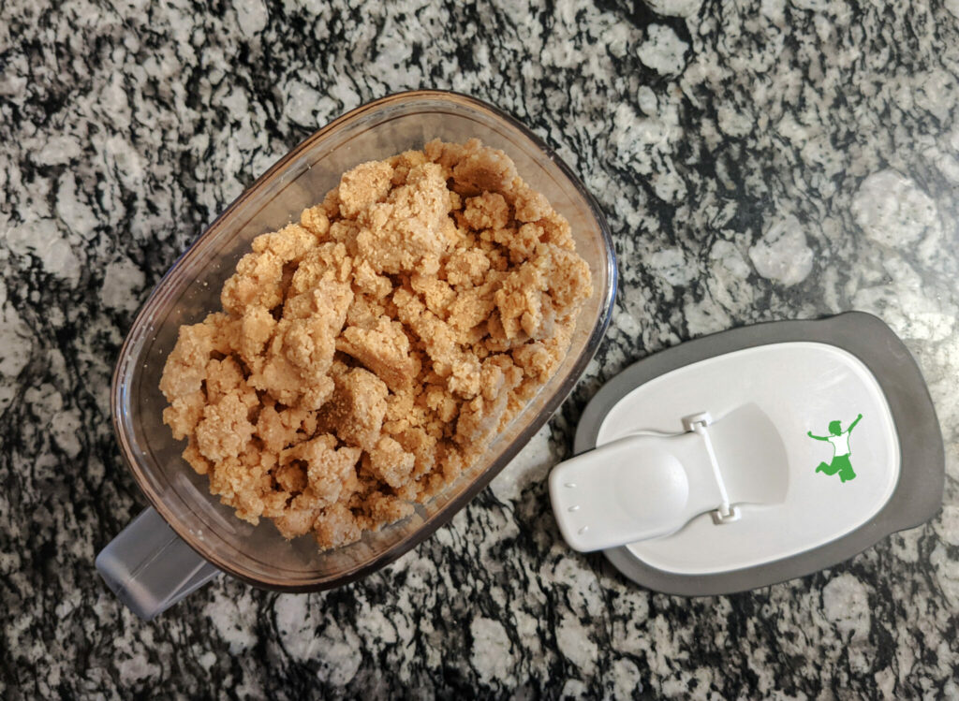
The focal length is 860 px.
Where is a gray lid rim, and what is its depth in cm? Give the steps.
Location: (905, 418)
Edges: (576, 453), (933, 413)
Apparent size = sqrt((933 - 576)^2 + (453 - 413)^2) = 359 px
Real size: about 18.2 cm
Distance from the camera = focal length * real size / apparent size = 860 * 18.2 / 359 = 43.6 cm
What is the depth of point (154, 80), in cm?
42.7
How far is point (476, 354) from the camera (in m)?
0.331
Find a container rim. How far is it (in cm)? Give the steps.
Location: (486, 473)
Edges: (168, 522), (574, 173)
Apparent size = sqrt((574 - 168)^2 + (522 - 173)^2) = 535 px
Real size: about 21.7 cm
Distance from the camera = focal length * real size / apparent size = 860 * 21.7 / 535 = 34.9 cm
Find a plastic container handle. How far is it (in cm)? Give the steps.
Location: (152, 566)
Edges: (101, 550), (206, 582)
Apparent size = sqrt((206 - 101)^2 + (582 - 550)^2) = 110 px
Real size: about 4.6 cm
Distance from the camera = focal length * real size / apparent size = 860 * 4.6 / 110 = 36.0 cm
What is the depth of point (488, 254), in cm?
33.8
